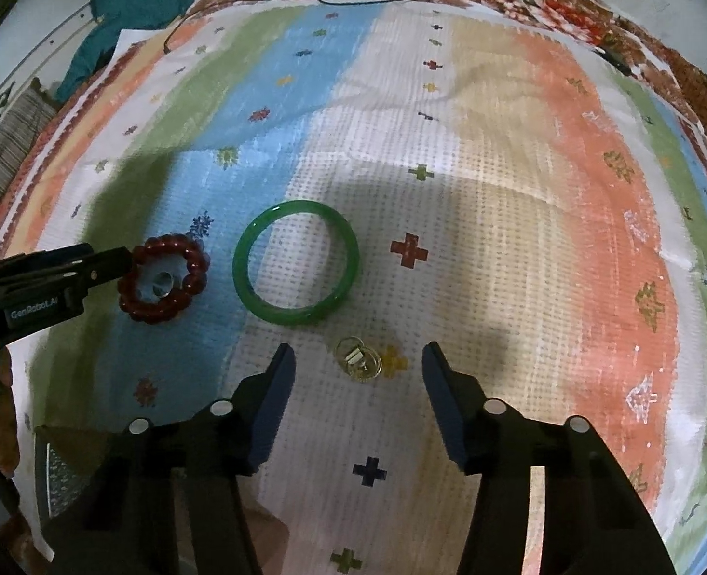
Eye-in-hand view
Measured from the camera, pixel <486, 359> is 13.8 cm away.
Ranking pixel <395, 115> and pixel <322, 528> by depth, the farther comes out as pixel <395, 115>.
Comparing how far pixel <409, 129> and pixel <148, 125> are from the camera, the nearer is pixel <409, 129>.
